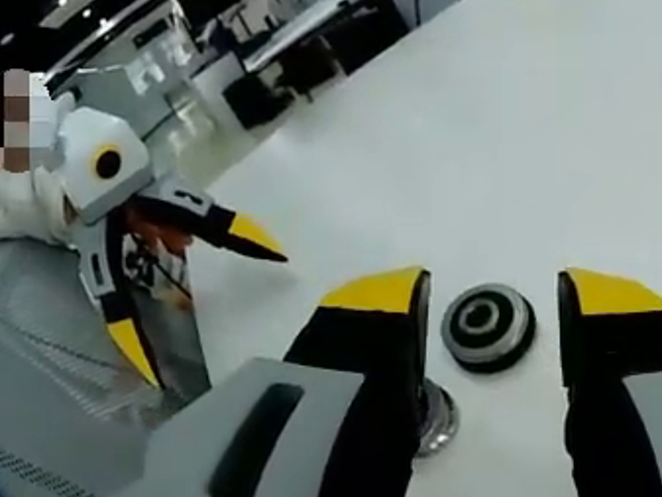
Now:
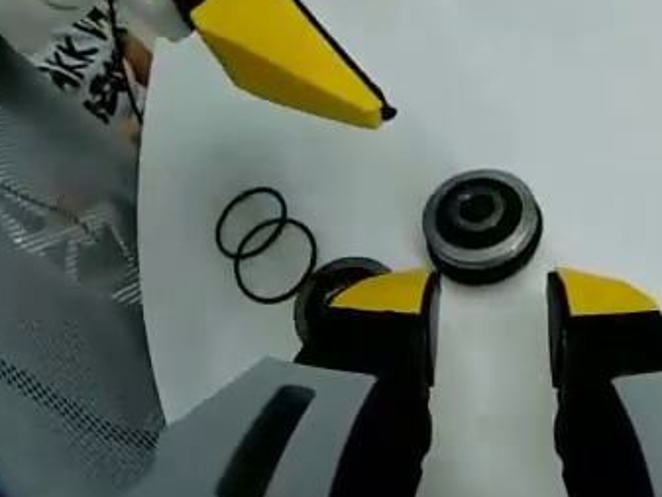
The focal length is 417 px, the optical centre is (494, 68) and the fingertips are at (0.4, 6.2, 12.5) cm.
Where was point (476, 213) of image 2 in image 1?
[479, 320]
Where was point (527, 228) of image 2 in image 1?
[521, 323]
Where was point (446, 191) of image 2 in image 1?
[455, 309]
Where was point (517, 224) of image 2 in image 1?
[512, 322]
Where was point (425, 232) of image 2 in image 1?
[444, 343]
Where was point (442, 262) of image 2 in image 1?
[463, 361]
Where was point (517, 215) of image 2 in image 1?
[510, 315]
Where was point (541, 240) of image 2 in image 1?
[536, 329]
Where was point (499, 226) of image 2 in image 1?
[498, 326]
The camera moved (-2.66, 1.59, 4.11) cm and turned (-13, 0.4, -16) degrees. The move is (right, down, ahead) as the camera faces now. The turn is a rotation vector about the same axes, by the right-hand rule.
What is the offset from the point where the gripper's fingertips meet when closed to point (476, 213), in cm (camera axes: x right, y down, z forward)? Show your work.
In image 1: (479, 320)
Lens distortion: too large to triangulate
Depth ≈ 13.8 cm
Right of the camera ≈ -0.6 cm
Down from the camera ≈ 5.0 cm
Offset = (right, down, depth) − fingertips = (-0.6, 5.0, 13.8) − (0.4, 6.2, 12.5) = (-1.0, -1.2, 1.3) cm
Would closing now pinch that exact spot? maybe
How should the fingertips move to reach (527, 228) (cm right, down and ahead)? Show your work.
In image 1: (521, 323)
Lens distortion: too large to triangulate
Depth ≈ 13.2 cm
Right of the camera ≈ 1.1 cm
Down from the camera ≈ 5.4 cm
Offset = (right, down, depth) − fingertips = (1.1, 5.4, 13.2) − (0.4, 6.2, 12.5) = (0.7, -0.8, 0.7) cm
Would closing now pinch that exact spot? maybe
